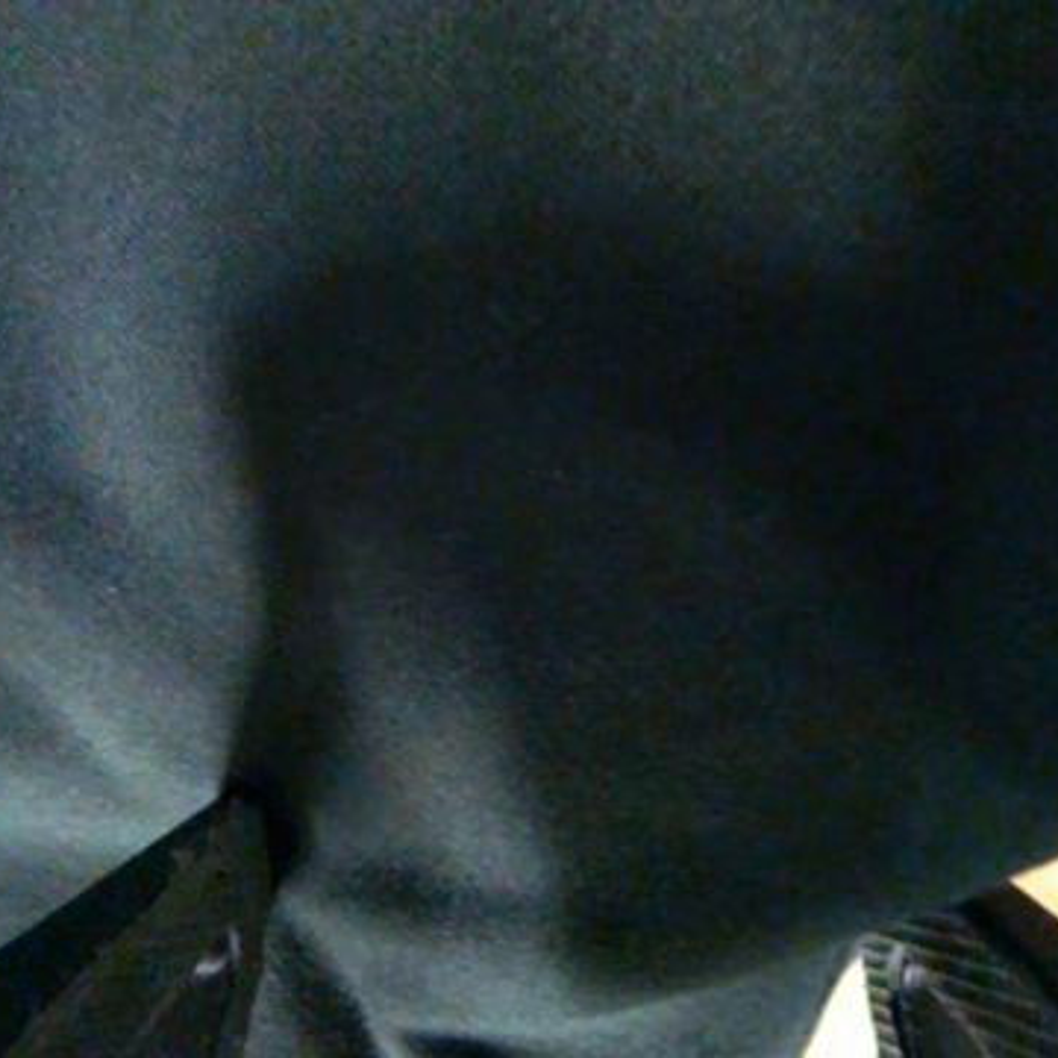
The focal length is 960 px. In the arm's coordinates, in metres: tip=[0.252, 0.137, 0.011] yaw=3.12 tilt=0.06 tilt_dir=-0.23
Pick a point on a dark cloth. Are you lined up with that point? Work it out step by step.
Dark cloth: at (706, 451)
Going straight down, the gripper lands at: (562, 874)
Error right in the image ≈ 0.011 m
Error up in the image ≈ 0.043 m
Image right, in the arm's axes = (cos(yaw), sin(yaw)) = (cos(3.12), sin(3.12)) = (-1.000, 0.022)
Image up, in the arm's axes = (-sin(yaw), cos(yaw)) = (-0.022, -1.000)
Move = error right × image right + error up × image up = 0.011 × (-1.000, 0.022) + 0.043 × (-0.022, -1.000) = (-0.012, -0.043) m
Goal = tip + move = (0.252, 0.137) + (-0.012, -0.043) = (0.240, 0.094) m
Distance to move = √((-0.012)² + (-0.043)²) = 0.045 m
Lined up (within 0.02 m)? 0.045 ≥ 0.02, so no
